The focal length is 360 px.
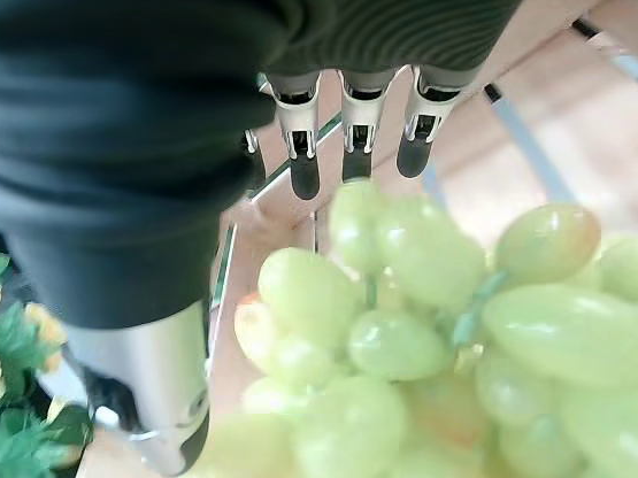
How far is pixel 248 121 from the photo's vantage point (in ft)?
0.187

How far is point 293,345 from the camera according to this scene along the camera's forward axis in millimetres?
111

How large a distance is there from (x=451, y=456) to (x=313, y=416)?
0.120 feet

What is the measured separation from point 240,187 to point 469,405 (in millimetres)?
85

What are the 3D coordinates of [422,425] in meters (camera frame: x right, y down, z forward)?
(0.028, 0.051, 0.097)

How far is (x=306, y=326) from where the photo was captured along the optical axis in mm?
107

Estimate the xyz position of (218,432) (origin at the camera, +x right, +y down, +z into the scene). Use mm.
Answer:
(-29, 55, 99)

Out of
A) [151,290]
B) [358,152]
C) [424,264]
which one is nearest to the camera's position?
[151,290]

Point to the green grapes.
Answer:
(419, 318)

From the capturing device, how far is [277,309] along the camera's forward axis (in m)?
0.109

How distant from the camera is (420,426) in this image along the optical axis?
0.319ft

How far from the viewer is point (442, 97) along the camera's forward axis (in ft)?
0.437

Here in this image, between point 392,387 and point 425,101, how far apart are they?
9.9 centimetres

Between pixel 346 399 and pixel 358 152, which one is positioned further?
pixel 358 152

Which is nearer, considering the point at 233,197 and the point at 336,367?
the point at 233,197

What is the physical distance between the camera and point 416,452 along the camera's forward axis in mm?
92

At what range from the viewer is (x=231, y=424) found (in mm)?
101

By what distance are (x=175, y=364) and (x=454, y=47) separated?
88 millimetres
